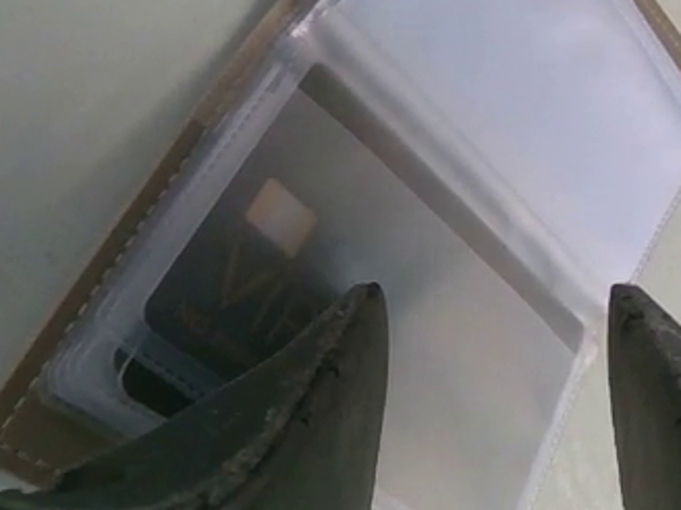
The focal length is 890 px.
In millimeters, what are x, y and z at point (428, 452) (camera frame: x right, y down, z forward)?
(17, 37, 167)

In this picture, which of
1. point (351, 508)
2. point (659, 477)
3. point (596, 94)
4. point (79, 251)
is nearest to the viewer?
point (659, 477)

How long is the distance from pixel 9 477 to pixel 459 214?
3.40 inches

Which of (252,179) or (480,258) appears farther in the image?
(480,258)

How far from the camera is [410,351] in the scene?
165 millimetres

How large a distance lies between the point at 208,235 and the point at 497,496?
7.9cm

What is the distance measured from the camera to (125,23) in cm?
14.8

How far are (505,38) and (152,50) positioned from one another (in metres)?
0.070

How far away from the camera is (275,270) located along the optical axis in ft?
0.493

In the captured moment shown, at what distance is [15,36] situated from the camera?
140 mm

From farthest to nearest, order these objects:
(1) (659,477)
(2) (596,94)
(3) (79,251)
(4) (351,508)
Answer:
(2) (596,94) > (3) (79,251) > (4) (351,508) > (1) (659,477)

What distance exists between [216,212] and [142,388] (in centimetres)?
2.8

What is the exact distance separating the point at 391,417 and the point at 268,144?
5.3 cm

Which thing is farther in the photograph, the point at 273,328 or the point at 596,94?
the point at 596,94

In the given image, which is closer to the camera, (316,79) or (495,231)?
(316,79)

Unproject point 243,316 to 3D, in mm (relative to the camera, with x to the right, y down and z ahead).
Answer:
(-14, 9, 147)

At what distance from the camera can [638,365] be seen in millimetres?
108

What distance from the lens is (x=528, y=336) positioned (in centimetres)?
18.2

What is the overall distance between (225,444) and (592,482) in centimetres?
14.5

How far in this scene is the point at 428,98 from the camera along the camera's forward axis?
0.169m

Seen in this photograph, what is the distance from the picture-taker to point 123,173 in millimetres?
148

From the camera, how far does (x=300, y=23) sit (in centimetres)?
15.7

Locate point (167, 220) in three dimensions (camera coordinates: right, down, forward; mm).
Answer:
(-25, -5, 141)
